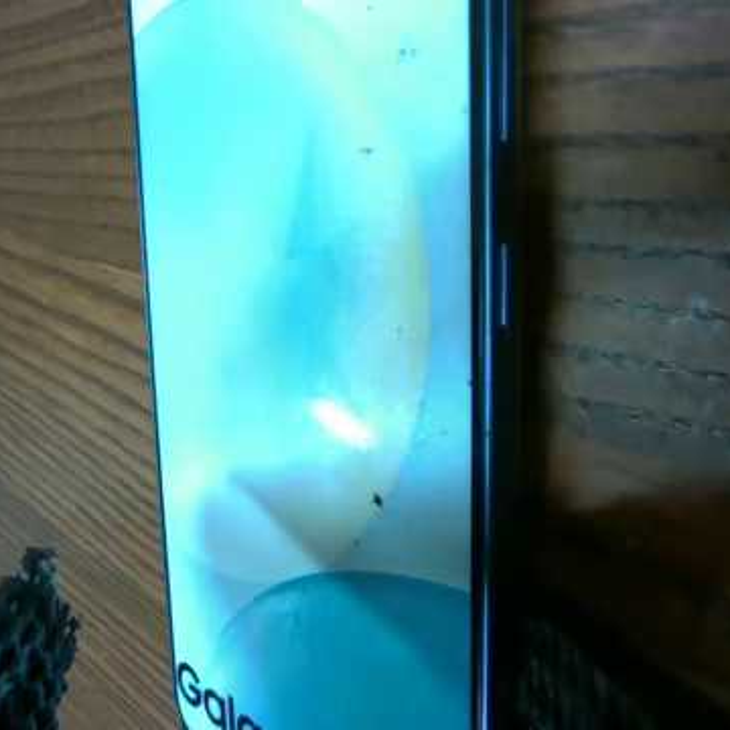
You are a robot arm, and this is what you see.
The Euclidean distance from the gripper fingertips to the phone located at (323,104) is 72mm.
